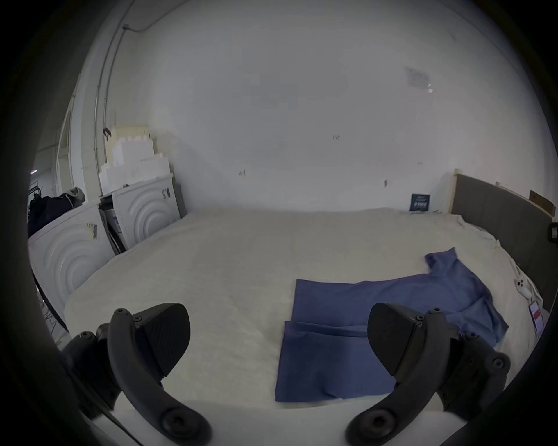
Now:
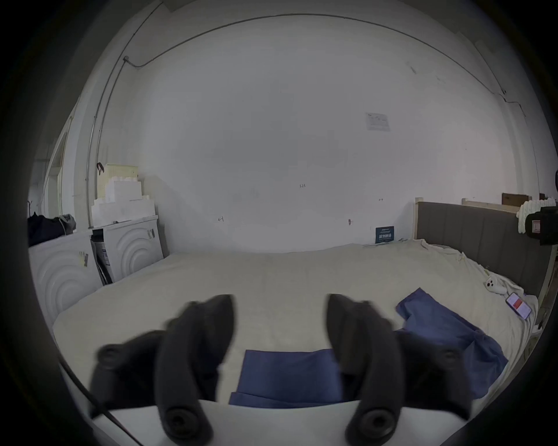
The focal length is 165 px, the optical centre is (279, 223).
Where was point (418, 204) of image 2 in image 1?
[457, 176]
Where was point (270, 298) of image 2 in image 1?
[302, 266]
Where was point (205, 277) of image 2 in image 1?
[225, 238]
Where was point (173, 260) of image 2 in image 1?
[191, 220]
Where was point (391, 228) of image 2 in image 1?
[427, 197]
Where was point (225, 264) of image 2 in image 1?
[247, 223]
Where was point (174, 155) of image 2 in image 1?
[188, 108]
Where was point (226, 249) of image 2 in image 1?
[248, 206]
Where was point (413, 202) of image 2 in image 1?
[452, 173]
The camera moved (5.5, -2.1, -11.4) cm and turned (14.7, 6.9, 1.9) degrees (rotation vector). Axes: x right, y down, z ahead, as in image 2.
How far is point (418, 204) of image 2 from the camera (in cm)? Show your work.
Match in image 1: (457, 176)
Lens distortion: too large to triangulate
Depth by eye ≈ 97.5 cm
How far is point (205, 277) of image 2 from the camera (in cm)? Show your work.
Match in image 1: (225, 238)
Lens distortion: too large to triangulate
Depth by eye ≈ 76.7 cm
